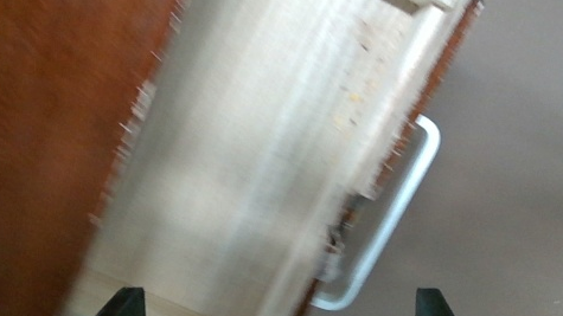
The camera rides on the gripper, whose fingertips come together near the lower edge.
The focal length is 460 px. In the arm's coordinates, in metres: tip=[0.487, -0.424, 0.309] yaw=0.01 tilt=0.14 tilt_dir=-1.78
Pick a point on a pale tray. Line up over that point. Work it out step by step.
Pale tray: pixel (258, 184)
Going straight down, the gripper lands at: (304, 153)
Offset right in the image ≈ -0.037 m
Offset up in the image ≈ -0.025 m
Image right, in the arm's axes = (cos(yaw), sin(yaw)) = (cos(0.01), sin(0.01)) = (1.000, 0.010)
Image up, in the arm's axes = (-sin(yaw), cos(yaw)) = (-0.010, 1.000)
Move = offset right * image right + offset up * image up = -0.037 * (1.000, 0.010) + (-0.025) * (-0.010, 1.000) = (-0.037, -0.025) m
Target = tip + move = (0.487, -0.424) + (-0.037, -0.025) = (0.450, -0.449) m
Length of the move = sqrt((-0.037)^2 + (-0.025)^2) = 0.045 m
Lined up before the move (within 0.02 m)? 0.045 >= 0.02, so no
